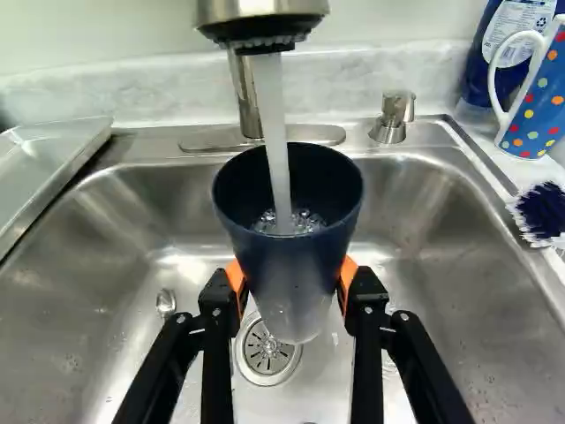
### I'd like to know the distance between point (x=181, y=281) and the shiny metal tap at pixel (x=264, y=13). Report lengths in inches.
~17.3 inches

### I'd like to know the distance between the silver metal sink at pixel (x=115, y=257) and point (x=380, y=236). Report lengths in inches.
~18.6 inches

### I'd like to know the distance between point (x=168, y=14) and point (x=154, y=297). Report lengths in inches.
~18.0 inches

### I'd like to know the distance between point (x=233, y=363) and point (x=58, y=168). Report lengths in inches.
~14.9 inches

### how far away is the silver metal sink at pixel (x=115, y=257) from the camera in this shot
Report lengths in inches.
~14.1 inches

### I'd like the distance from the camera to point (x=181, y=281). Report lengths in inches.
~16.1 inches

### In this photo, does point (x=233, y=363) lie less than 20 inches from the point the shot was taken from? (Y/N)
Y

